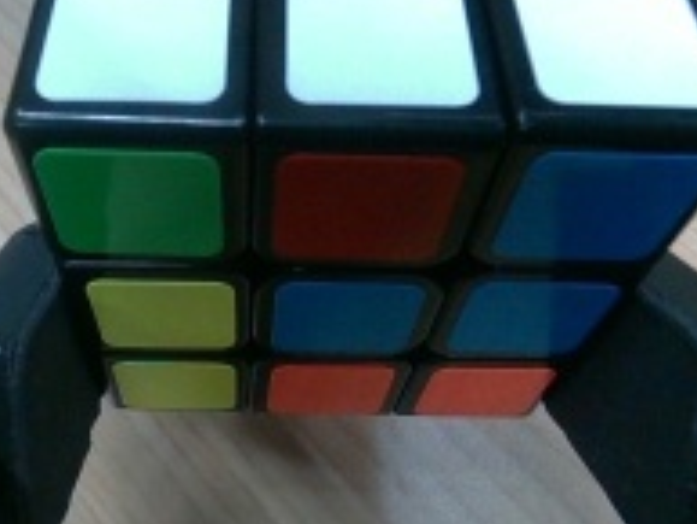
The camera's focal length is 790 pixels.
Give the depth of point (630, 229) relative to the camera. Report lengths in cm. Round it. around 7 cm
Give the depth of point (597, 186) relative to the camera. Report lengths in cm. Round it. around 6 cm
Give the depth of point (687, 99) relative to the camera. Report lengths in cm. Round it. around 6 cm
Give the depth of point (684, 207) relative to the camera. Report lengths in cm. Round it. around 7 cm
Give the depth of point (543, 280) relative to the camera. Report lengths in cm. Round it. around 7 cm
